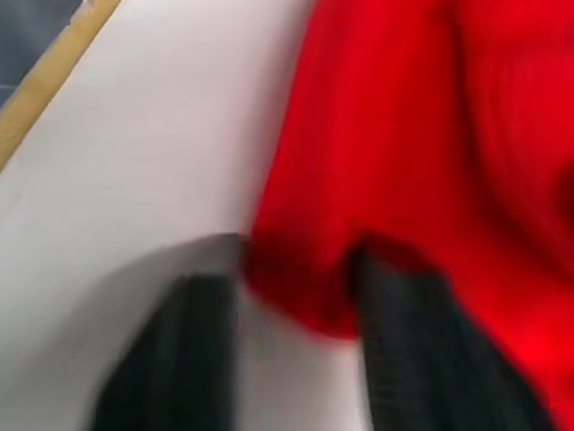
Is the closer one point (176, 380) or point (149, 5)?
point (176, 380)

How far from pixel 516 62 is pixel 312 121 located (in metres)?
0.05

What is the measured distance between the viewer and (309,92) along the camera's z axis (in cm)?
10.8

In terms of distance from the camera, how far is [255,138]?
105 millimetres

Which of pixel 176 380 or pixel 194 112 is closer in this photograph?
pixel 176 380

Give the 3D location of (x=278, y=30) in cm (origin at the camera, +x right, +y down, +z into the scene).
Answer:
(-0.2, -3.7, 11.7)

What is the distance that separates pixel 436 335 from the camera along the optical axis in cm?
7.3

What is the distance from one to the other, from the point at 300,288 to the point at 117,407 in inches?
1.49

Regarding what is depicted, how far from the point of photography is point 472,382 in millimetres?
68

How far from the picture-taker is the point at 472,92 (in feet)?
0.39

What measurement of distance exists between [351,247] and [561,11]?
0.08m

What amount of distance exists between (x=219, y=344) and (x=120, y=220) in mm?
32

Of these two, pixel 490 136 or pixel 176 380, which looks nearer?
pixel 176 380

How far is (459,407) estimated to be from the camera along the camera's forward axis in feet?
0.21

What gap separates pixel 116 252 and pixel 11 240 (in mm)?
16

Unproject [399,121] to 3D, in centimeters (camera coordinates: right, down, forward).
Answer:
(2.2, -1.8, 11.3)

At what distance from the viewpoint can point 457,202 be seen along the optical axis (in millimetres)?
114

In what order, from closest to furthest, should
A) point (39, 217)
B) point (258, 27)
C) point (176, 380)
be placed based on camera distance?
point (176, 380)
point (39, 217)
point (258, 27)

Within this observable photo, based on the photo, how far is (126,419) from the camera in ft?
0.21

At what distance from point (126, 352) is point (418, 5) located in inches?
3.64

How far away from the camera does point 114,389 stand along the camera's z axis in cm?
6.9

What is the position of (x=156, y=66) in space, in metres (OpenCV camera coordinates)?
(-0.024, -0.027, 0.105)

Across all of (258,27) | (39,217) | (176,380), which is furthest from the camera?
(258,27)
